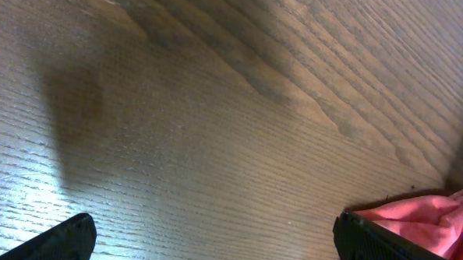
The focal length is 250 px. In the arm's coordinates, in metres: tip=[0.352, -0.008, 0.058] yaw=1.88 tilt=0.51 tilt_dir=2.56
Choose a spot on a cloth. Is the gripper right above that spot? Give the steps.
Cloth: at (424, 218)
Going straight down, the gripper lands at: (169, 173)
Offset right in the picture: about 0.257 m
Offset up in the picture: about -0.073 m
Picture right, in the arm's axes = (cos(yaw), sin(yaw)) = (cos(1.88), sin(1.88)) = (-0.304, 0.953)
Picture up, in the arm's axes = (-sin(yaw), cos(yaw)) = (-0.953, -0.304)
Move = offset right * picture right + offset up * picture up = 0.257 * (-0.304, 0.953) + (-0.073) * (-0.953, -0.304) = (-0.009, 0.267) m
Goal = tip + move = (0.352, -0.008) + (-0.009, 0.267) = (0.343, 0.259) m
Distance to move = sqrt((-0.009)^2 + 0.267^2) = 0.267 m
Lined up (within 0.02 m)? 0.267 >= 0.02, so no
